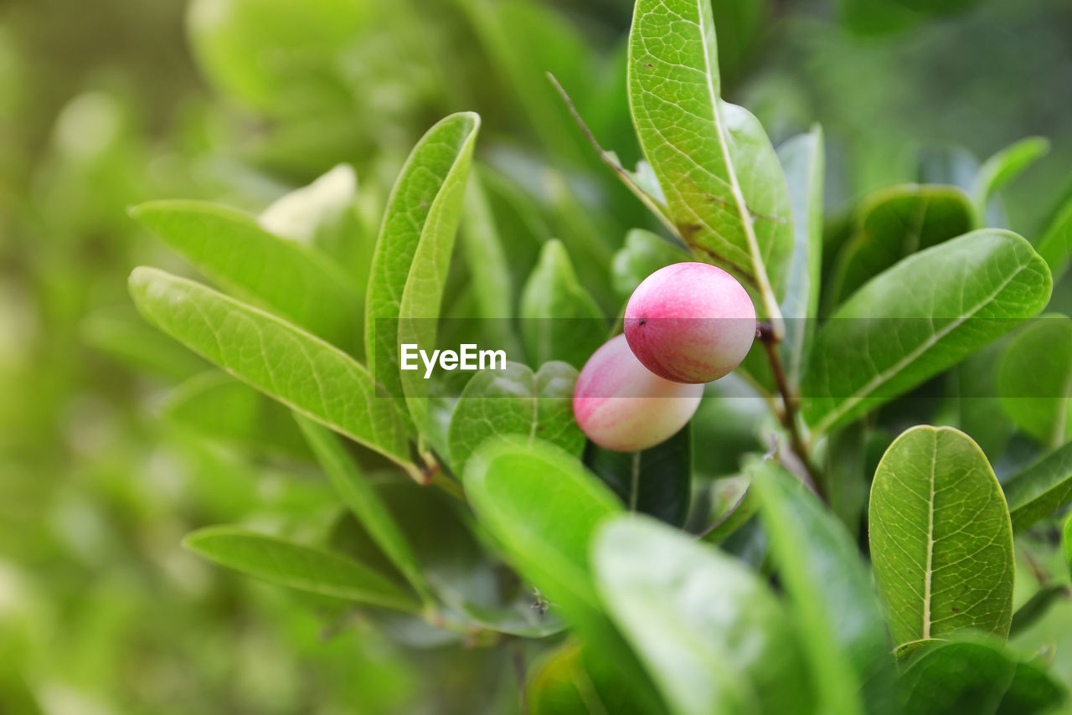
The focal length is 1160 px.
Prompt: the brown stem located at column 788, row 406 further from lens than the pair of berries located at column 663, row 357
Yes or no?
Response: yes

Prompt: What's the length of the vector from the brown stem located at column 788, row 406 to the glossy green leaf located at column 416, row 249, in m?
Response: about 0.064 m

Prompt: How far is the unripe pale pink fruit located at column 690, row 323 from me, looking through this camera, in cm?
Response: about 15.3 cm

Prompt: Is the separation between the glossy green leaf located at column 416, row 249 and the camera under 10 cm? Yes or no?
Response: no

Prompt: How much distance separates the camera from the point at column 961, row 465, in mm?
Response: about 151 mm

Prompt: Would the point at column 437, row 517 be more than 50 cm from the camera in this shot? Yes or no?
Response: no

